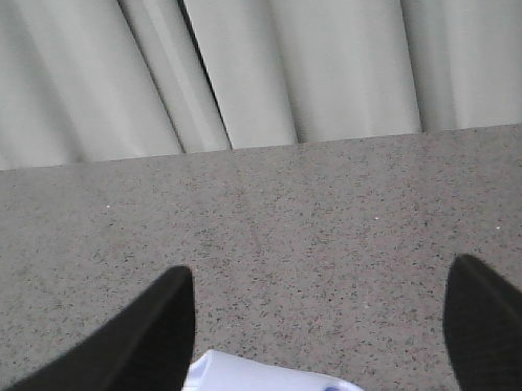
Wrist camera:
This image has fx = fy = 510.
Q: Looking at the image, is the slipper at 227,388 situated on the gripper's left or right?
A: Should be left.
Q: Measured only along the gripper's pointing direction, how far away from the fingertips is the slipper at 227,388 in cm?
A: Something like 15.1 cm.
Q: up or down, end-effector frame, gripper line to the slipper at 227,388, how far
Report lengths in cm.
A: Roughly 17.4 cm down.
